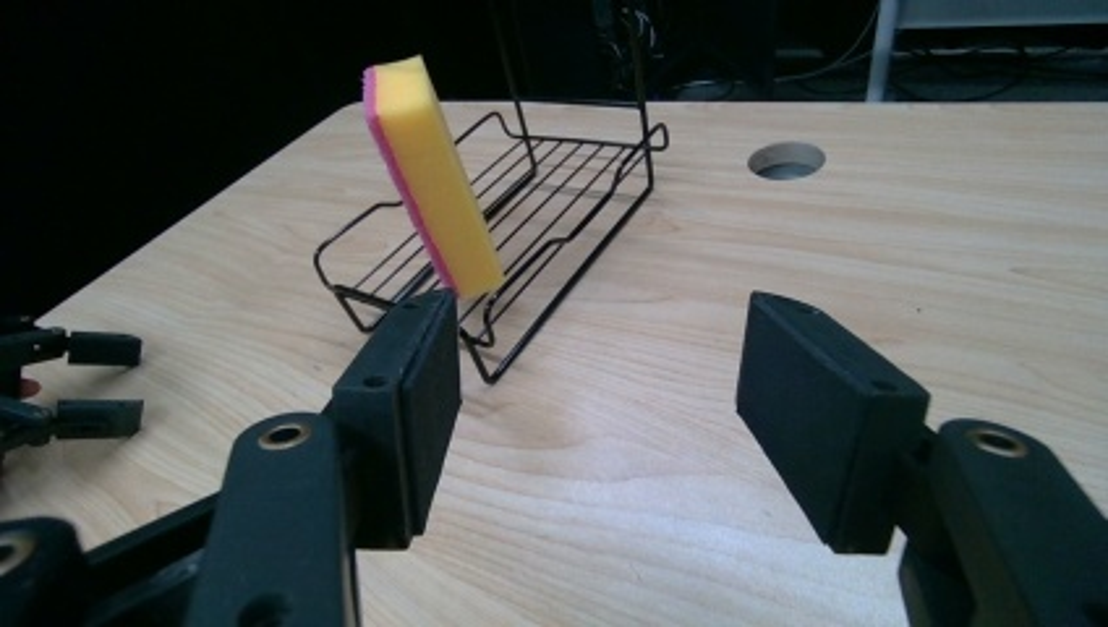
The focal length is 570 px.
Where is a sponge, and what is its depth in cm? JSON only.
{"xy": [406, 118], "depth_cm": 24.0}
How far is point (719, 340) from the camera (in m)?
0.29
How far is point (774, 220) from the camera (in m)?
0.35
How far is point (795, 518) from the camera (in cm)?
21.8
